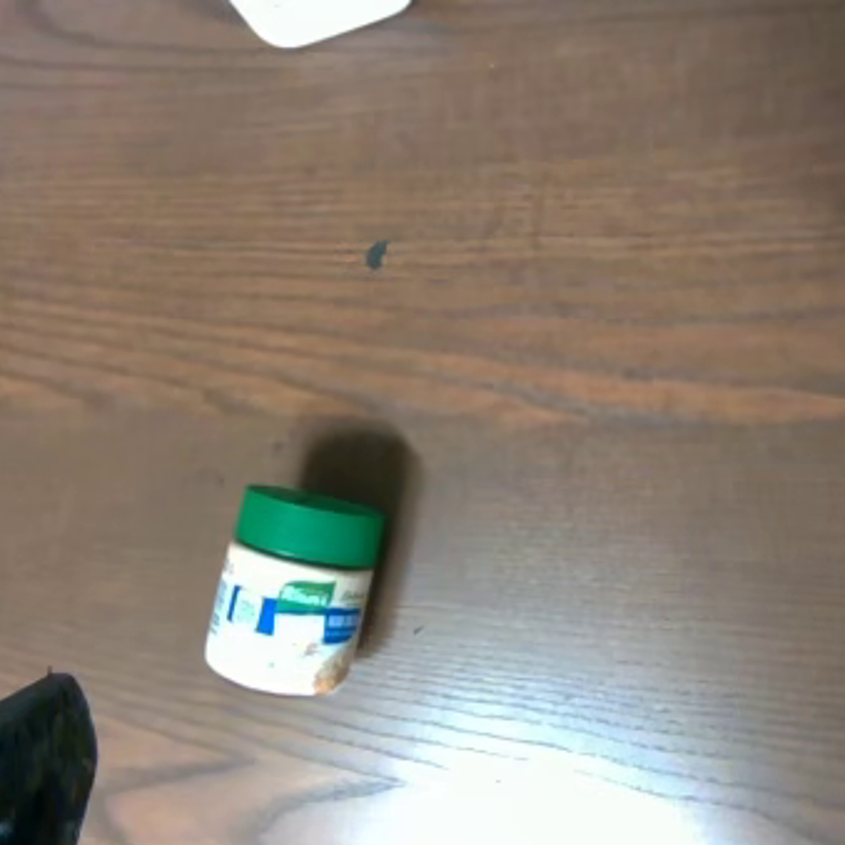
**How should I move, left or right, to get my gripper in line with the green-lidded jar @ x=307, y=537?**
left

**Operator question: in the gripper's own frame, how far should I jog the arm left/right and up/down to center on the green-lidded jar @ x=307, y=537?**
left: 78 millimeters; down: 110 millimeters

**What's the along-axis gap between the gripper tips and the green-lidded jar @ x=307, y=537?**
approx. 230 millimeters

